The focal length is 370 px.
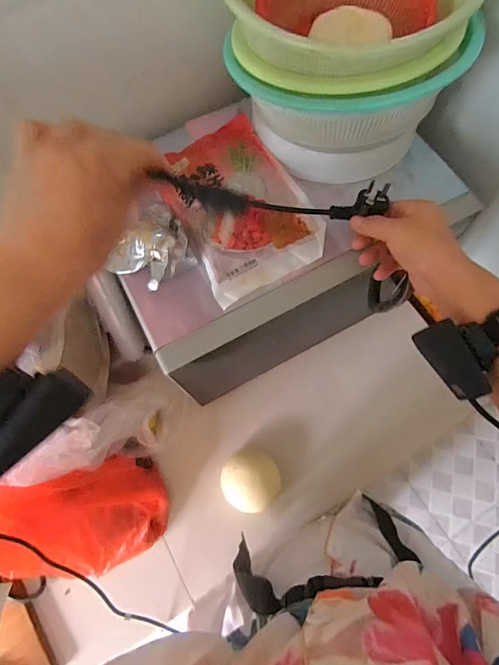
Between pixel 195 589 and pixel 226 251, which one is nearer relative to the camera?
pixel 226 251

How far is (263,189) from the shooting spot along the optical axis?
45.7 cm

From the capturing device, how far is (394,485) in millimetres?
1281

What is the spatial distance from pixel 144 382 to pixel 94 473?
157mm

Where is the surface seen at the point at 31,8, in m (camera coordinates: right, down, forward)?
(-0.229, -0.341, 0.390)

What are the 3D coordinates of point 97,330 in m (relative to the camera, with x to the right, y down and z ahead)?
(-0.249, -0.003, 0.609)

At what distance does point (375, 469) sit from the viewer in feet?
2.140

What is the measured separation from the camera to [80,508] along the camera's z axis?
1.725 feet

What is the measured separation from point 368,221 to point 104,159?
275 millimetres

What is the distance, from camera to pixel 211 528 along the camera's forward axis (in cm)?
60.2

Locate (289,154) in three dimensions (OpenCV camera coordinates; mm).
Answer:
(56, -248, 518)

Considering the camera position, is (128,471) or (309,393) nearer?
(128,471)

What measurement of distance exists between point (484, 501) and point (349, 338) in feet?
3.227

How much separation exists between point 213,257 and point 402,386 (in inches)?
16.81

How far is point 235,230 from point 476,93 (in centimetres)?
36.0

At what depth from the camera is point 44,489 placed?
0.478m

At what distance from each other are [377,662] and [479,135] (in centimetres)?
58.2

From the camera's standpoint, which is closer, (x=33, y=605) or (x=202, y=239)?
(x=202, y=239)

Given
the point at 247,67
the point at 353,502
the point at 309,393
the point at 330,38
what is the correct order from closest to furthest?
1. the point at 330,38
2. the point at 247,67
3. the point at 353,502
4. the point at 309,393

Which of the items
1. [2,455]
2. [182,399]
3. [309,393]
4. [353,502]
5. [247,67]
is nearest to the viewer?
[2,455]

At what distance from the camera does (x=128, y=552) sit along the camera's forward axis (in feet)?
1.850

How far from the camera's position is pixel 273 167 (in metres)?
0.467

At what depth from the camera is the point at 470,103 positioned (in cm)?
48.5
